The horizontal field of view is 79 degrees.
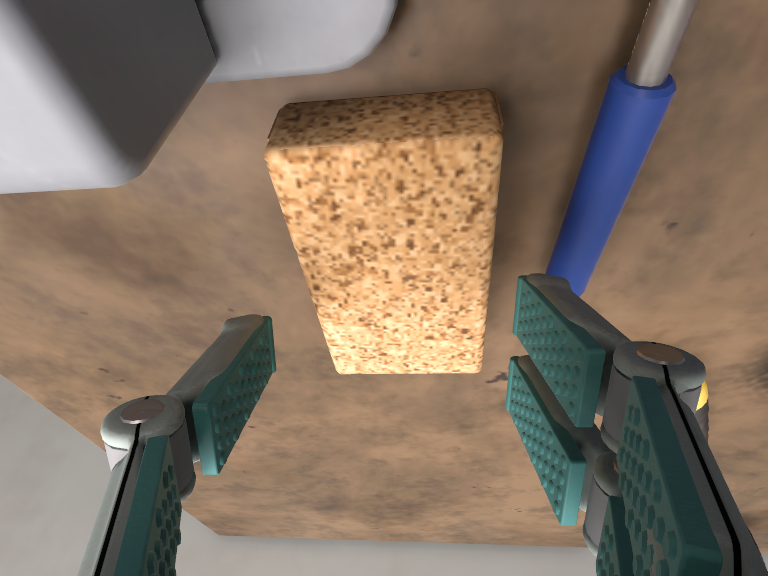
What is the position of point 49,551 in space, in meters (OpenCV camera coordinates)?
(-0.401, 0.316, 0.561)

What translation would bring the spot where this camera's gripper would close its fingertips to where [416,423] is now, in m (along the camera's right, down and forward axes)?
(0.018, 0.064, 0.167)

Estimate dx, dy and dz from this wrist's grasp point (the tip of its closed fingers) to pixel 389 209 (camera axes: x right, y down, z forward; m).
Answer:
(-0.001, -0.044, 0.003)

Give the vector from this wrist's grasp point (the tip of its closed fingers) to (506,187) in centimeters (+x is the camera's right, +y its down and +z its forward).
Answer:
(3.9, -5.6, 3.0)

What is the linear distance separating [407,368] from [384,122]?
0.342 ft

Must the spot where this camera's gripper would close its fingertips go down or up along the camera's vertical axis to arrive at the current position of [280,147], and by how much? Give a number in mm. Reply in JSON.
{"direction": "up", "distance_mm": 58}

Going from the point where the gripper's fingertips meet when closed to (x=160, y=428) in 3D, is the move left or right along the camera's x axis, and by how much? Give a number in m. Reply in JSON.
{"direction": "left", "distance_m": 0.044}

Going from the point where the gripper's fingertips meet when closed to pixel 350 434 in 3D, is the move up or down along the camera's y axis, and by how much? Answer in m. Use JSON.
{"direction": "down", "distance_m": 0.076}

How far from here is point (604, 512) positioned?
0.308 ft

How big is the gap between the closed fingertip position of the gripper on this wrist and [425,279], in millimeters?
36

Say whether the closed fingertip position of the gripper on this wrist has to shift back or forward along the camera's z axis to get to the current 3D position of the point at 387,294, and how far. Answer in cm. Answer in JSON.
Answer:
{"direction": "forward", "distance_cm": 3.0}

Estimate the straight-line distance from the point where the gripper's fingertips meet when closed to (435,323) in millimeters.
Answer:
45

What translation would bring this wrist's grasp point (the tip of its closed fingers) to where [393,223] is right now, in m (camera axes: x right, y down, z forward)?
(0.000, -0.040, 0.006)

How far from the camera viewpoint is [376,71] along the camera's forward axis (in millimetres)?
132

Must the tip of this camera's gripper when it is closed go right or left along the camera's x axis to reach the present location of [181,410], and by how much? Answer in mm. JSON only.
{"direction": "left", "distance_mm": 43}

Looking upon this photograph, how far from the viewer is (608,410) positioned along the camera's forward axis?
3.55 inches

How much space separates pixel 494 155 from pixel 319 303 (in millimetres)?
79

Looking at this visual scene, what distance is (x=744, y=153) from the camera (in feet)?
0.473

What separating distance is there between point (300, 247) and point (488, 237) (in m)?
0.057

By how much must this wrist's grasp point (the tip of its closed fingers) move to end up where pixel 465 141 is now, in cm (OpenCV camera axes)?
(1.8, -5.8, -1.3)
